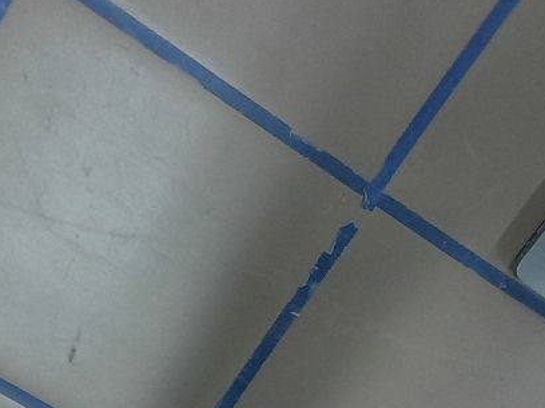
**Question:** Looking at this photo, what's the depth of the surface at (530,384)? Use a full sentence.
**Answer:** The surface at (530,384) lies at roughly 43.3 centimeters from the camera.

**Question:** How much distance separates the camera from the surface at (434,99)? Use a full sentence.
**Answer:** The distance between the lens and the surface at (434,99) is 40.3 centimeters.

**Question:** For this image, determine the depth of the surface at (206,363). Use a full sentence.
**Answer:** The camera is separated from the surface at (206,363) by 42.4 centimeters.

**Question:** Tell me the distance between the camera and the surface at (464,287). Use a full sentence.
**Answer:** The surface at (464,287) lies at roughly 42.2 centimeters from the camera.

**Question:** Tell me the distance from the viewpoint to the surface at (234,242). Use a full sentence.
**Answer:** The range from the camera to the surface at (234,242) is 41.3 centimeters.

